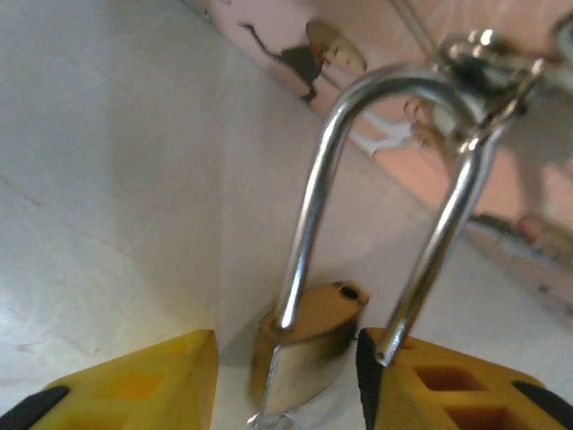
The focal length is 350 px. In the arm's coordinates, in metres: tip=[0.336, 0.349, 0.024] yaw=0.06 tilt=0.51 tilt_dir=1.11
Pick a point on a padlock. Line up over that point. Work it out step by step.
Padlock: at (308, 345)
Where the gripper would land: (287, 348)
Gap right in the picture ≈ -0.001 m
Gap up in the picture ≈ 0.007 m
Picture right, in the arm's axes = (cos(yaw), sin(yaw)) = (cos(0.06), sin(0.06)) = (0.998, 0.060)
Picture up, in the arm's axes = (-sin(yaw), cos(yaw)) = (-0.060, 0.998)
Move = gap right × picture right + gap up × picture up = -0.001 × (0.998, 0.060) + 0.007 × (-0.060, 0.998) = (-0.001, 0.007) m
New position = tip + move = (0.336, 0.349) + (-0.001, 0.007) = (0.335, 0.356) m
Length of the move = √((-0.001)² + 0.007²) = 0.007 m
Already lined up (within 0.02 m)? 0.007 < 0.02, so yes
